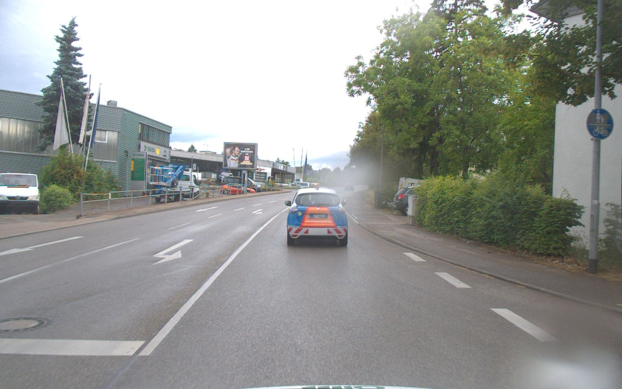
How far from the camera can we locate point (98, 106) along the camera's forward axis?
36.2 m

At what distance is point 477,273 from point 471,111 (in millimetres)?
32801

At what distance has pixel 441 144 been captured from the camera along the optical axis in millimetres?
41485

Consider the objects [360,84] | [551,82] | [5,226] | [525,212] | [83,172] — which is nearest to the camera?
[551,82]

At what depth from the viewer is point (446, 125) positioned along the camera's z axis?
34974 millimetres

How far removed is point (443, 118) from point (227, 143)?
29701mm

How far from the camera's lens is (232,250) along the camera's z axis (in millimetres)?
13186

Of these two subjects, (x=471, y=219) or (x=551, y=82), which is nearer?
(x=551, y=82)

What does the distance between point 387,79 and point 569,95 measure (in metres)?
27.4

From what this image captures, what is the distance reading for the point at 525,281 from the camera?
884 cm

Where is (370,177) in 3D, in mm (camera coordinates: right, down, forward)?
(6340, -1524, 61375)

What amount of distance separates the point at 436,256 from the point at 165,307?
288 inches

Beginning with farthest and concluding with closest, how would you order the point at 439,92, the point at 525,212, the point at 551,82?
1. the point at 439,92
2. the point at 525,212
3. the point at 551,82

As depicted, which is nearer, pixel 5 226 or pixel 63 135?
pixel 5 226

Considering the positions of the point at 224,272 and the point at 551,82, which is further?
the point at 551,82

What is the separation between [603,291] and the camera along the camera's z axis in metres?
8.08

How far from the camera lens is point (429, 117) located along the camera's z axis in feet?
124

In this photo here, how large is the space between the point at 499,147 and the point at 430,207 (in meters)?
20.2

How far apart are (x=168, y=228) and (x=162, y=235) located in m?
2.39

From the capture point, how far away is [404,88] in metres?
36.6

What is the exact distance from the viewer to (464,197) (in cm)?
1681

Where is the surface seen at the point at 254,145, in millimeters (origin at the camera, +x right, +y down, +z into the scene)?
(-6797, -4896, 58052)

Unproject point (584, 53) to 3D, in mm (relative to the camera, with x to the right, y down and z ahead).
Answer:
(5853, -2869, 11393)
